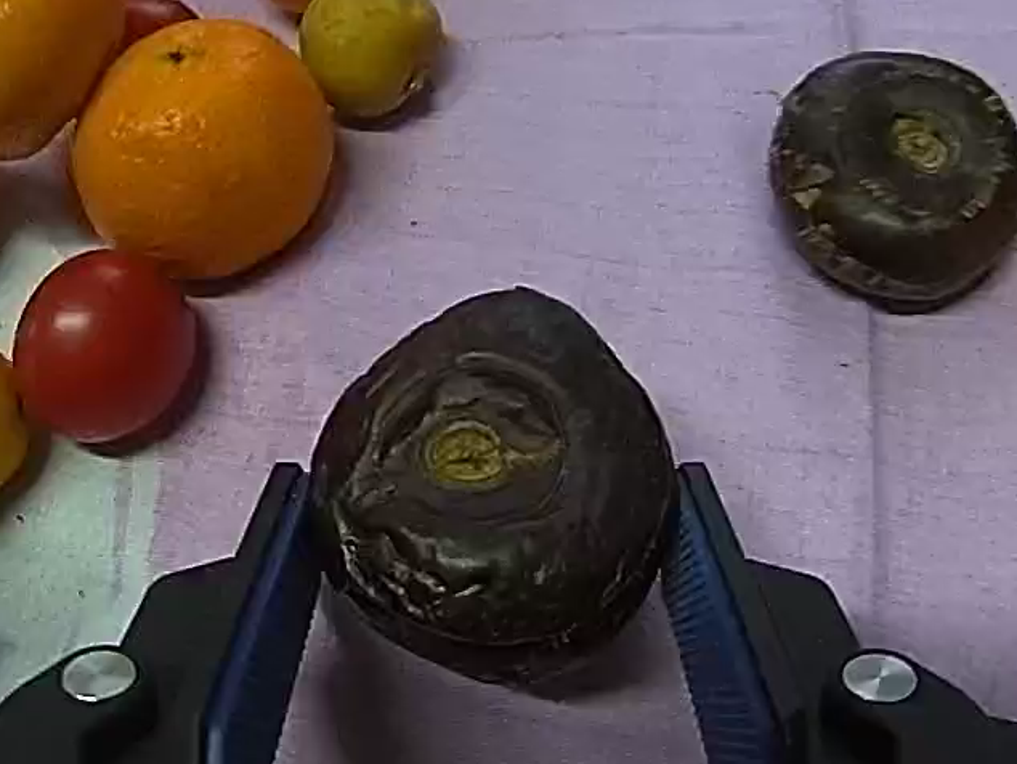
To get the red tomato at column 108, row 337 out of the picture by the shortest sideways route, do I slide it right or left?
left

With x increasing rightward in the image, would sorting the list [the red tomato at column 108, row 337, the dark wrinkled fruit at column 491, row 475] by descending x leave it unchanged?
no

